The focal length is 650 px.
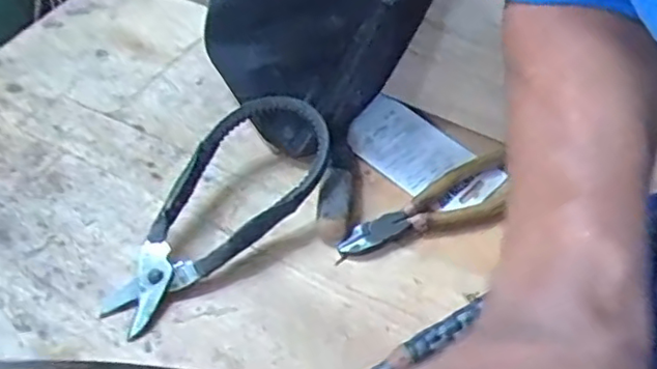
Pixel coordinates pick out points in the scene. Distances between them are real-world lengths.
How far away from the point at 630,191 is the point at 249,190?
34.1 cm

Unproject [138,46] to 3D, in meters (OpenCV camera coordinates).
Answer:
(-0.190, -0.138, 0.649)

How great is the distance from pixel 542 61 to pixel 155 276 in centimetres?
30.7

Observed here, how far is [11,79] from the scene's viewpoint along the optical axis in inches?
24.59

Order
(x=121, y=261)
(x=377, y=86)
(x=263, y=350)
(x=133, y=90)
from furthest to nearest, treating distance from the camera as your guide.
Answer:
(x=133, y=90) → (x=377, y=86) → (x=121, y=261) → (x=263, y=350)

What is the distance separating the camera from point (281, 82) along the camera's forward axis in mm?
537

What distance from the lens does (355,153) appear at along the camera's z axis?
553mm

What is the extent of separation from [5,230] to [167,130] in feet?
0.505

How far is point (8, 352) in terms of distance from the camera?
447 mm

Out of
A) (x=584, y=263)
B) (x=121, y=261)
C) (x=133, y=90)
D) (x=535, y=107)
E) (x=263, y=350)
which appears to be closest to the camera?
(x=584, y=263)

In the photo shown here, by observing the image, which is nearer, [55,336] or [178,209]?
[55,336]

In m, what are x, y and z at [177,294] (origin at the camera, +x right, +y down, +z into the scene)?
(-0.108, 0.079, 0.466)

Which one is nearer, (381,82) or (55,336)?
(55,336)

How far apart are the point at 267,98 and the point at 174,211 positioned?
0.117 m

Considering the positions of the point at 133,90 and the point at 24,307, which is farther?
the point at 133,90

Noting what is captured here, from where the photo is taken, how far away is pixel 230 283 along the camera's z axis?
474 mm

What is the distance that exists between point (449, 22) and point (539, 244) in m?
0.335

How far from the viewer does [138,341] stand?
0.448 m

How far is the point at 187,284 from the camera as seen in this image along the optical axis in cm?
46.7

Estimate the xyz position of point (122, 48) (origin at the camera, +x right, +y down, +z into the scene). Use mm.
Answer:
(-205, -136, 647)

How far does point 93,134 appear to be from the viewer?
22.46 inches

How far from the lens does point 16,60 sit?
0.639 m

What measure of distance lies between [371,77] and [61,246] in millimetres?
280
